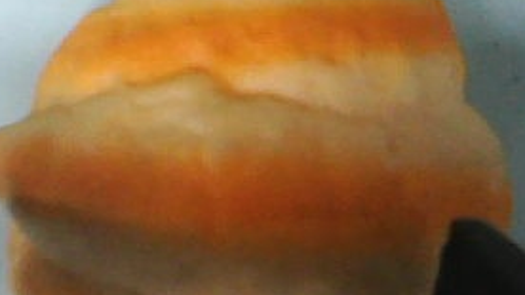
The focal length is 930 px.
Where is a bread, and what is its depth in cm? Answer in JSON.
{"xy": [244, 164], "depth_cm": 12.5}
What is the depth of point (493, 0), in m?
0.176
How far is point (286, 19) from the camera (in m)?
0.136
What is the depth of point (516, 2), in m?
0.176
